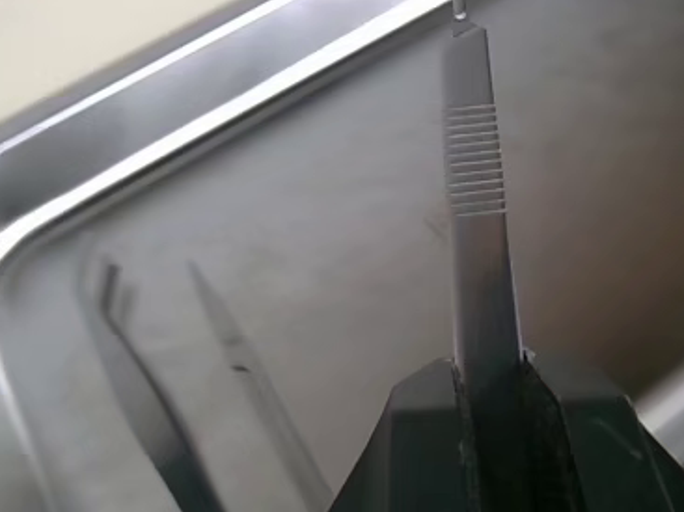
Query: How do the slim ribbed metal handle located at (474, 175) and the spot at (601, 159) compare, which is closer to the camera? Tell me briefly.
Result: the slim ribbed metal handle located at (474, 175)
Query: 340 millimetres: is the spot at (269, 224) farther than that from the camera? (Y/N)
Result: N
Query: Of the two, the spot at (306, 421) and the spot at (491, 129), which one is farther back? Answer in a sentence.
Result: The spot at (306, 421) is deeper.
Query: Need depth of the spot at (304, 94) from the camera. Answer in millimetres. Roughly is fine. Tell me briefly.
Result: Roughly 266 millimetres.
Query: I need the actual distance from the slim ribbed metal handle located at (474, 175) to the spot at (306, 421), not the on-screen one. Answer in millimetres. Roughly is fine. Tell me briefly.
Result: 98 millimetres or so.
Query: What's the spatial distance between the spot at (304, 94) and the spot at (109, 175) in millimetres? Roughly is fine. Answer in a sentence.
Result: They're about 72 millimetres apart.
